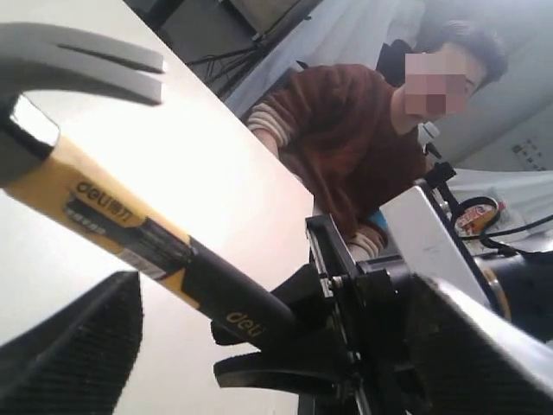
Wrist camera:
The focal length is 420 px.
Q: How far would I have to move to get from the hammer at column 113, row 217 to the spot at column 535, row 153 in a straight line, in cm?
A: Roughly 540 cm in a straight line.
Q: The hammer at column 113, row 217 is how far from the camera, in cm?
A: I'd estimate 15 cm.
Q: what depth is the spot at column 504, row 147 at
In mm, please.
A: It's about 4732 mm away.
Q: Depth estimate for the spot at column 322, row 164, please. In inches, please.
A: That's 44 in.
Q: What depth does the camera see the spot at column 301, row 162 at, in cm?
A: That's 110 cm.
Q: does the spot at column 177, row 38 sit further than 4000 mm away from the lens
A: No.
